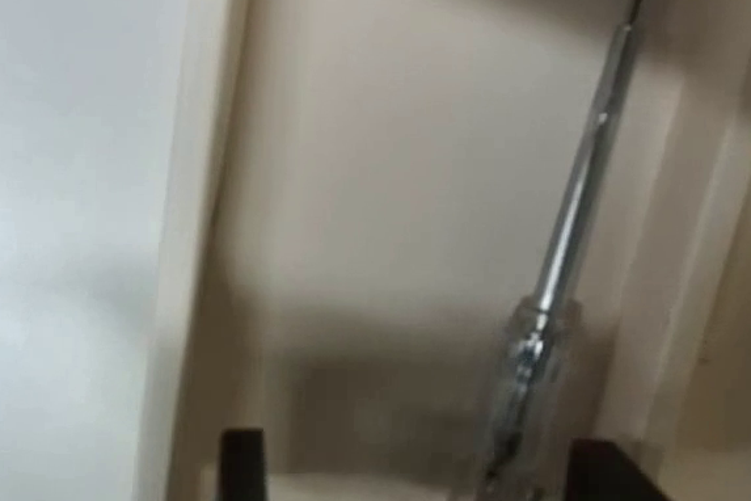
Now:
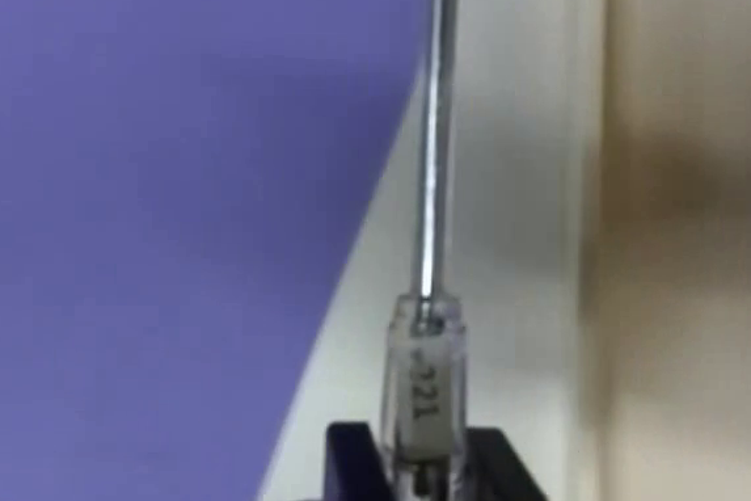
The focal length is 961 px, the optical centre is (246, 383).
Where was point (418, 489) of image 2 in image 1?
moved
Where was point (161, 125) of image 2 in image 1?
out of view
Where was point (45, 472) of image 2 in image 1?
out of view
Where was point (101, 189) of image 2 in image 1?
out of view
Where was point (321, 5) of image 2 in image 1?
out of view
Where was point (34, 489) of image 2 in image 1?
out of view
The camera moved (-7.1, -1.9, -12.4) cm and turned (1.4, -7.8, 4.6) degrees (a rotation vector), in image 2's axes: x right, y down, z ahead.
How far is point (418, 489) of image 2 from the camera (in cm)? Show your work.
Match in image 1: it moved, so can't triangulate
Depth ~ 16.9 cm
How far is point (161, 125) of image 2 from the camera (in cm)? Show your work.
Match in image 1: out of view, so can't triangulate
Depth ~ 29.1 cm
